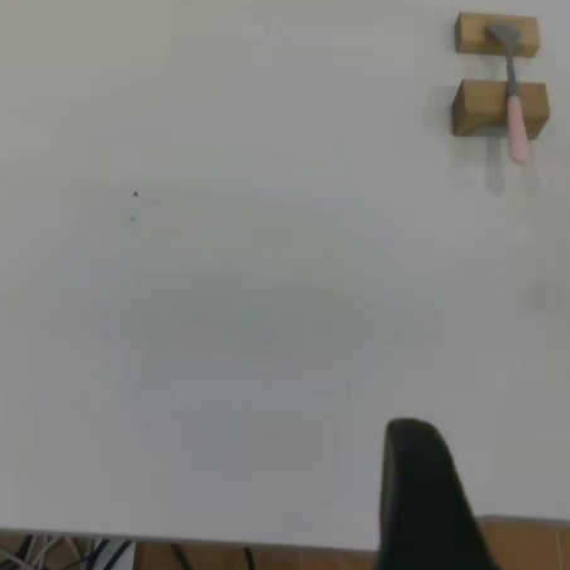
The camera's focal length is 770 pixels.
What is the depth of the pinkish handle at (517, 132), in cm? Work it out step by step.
Actual size: about 5.1 cm
Edge pixels: (514, 95), (520, 163)
Apparent size = sqrt((520 - 514)^2 + (163 - 95)^2) = 68 px
Depth = focal length * actual size / apparent size = 770 * 5.1 / 68 = 57.7 cm
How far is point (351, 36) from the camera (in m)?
0.62
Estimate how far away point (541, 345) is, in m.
0.51
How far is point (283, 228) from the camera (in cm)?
54.1
